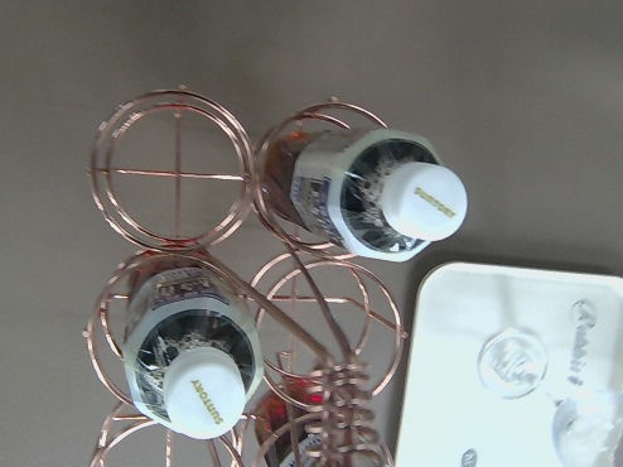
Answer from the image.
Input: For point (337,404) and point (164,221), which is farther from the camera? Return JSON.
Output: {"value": "point (164,221)"}
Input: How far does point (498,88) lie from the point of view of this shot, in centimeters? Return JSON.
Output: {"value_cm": 52.8}
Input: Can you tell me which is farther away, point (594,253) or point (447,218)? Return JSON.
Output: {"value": "point (594,253)"}
